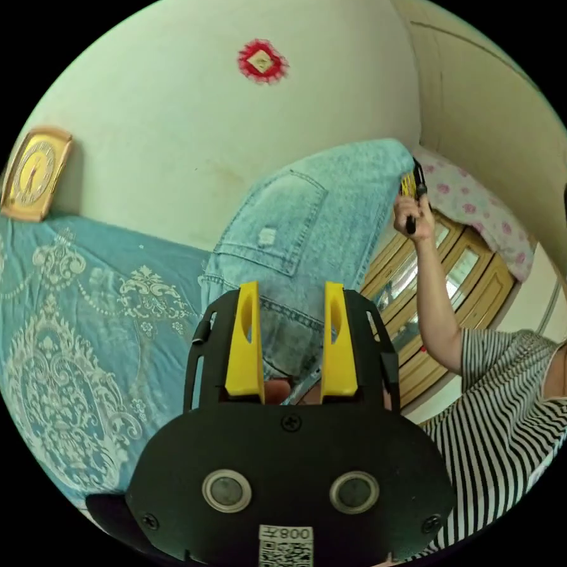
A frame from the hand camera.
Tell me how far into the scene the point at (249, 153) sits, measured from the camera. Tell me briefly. Close to 894 millimetres.
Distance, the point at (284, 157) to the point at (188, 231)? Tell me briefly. Just about 799 millimetres.
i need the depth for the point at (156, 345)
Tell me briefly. Its depth is about 458 millimetres.
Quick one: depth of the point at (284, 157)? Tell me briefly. I'd say 1039 millimetres.
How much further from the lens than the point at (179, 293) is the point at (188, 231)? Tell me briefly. by 304 millimetres
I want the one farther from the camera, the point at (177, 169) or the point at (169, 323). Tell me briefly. The point at (177, 169) is farther.
